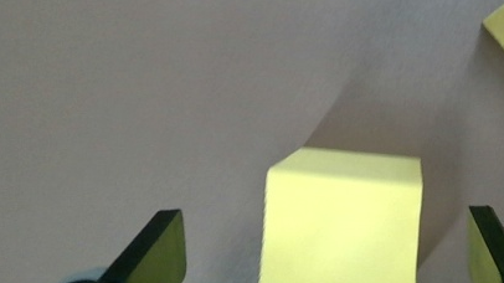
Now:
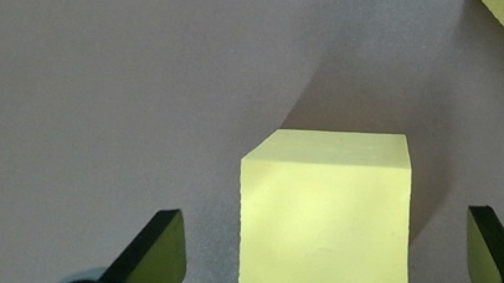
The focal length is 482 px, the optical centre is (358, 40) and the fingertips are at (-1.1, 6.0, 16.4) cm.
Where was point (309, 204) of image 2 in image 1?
[327, 215]
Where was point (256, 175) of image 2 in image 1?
[280, 187]
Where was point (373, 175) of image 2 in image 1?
[386, 190]
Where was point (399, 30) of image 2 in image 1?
[417, 61]
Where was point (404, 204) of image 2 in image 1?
[414, 218]
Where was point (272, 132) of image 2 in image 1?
[296, 149]
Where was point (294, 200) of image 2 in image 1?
[313, 211]
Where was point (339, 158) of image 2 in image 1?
[357, 173]
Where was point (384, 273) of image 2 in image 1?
[393, 282]
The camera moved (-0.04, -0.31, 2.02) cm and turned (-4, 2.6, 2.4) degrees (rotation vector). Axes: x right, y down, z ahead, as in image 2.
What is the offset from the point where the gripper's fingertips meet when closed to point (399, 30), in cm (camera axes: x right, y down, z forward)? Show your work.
In image 1: (417, 61)
Lens distortion: small
With the camera's turn undone = (417, 61) rotated by (4, -2.6, -2.4) degrees = (395, 25)
Shift in y = 25 - 30 = -5 px, too small to triangulate
Depth ≈ 22.9 cm
Right of the camera = (x - centre x) · depth / focal length = (399 - 358) · 22.9 / 482 = 1.9 cm
Down from the camera = (y - centre y) · depth / focal length = (30 - 40) · 22.9 / 482 = -0.5 cm
From the fingertips = (right, down, depth) - fingertips = (1.9, -0.5, 22.9) - (-1.1, 6.0, 16.4) = (3.0, -6.5, 6.5) cm
Between the fingers? no
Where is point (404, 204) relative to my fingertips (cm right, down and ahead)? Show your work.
In image 1: (414, 218)
Lens distortion: small
With the camera's turn undone = (414, 218) rotated by (4, -2.6, -2.4) degrees = (397, 178)
Shift in y = 178 - 204 = -26 px
Pixels from centre = 178 - 40 = 138 px
Depth = (focal length · move down - pixels from centre · move ahead) / shift = (482 · (-0.31) - 138 · 2.02) / (-26) = (-149.42 - 278.76) / (-26) = -428.18 / (-26) = 16.5 cm
Right of the camera = (x - centre x) · depth / focal length = (404 - 358) · 16.5 / 482 = 1.6 cm
Down from the camera = (y - centre y) · depth / focal length = (204 - 40) · 16.5 / 482 = 5.6 cm
From the fingertips = (right, down, depth) - fingertips = (1.6, 5.6, 16.5) - (-1.1, 6.0, 16.4) = (2.7, -0.4, 0.1) cm
Between the fingers? maybe
